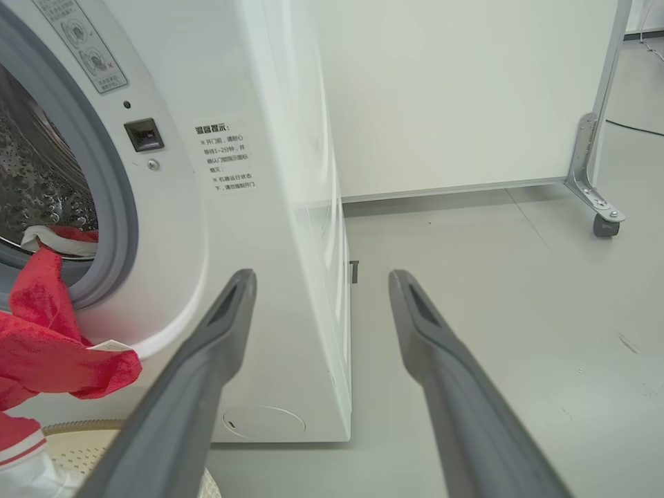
Say the depth of the point at (x=518, y=306). Give it in centimeters. Return JSON.
Answer: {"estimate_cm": 67.9}
Q: distance between the point at (x=418, y=83) and the point at (x=176, y=447)? Give it in centimeters. Return JSON.
Answer: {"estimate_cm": 84.5}
Next, the distance between the point at (x=518, y=306) and the point at (x=52, y=310). Give it in centimeters. Return JSON.
Answer: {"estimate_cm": 73.9}
What's the z-distance of the point at (x=484, y=229) from the camera? Give it in centimeters. Return JSON.
Answer: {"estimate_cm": 90.0}
quick check: the point at (x=418, y=83) or the point at (x=194, y=172) closer to cam? Return JSON.
Answer: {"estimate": "point at (x=194, y=172)"}
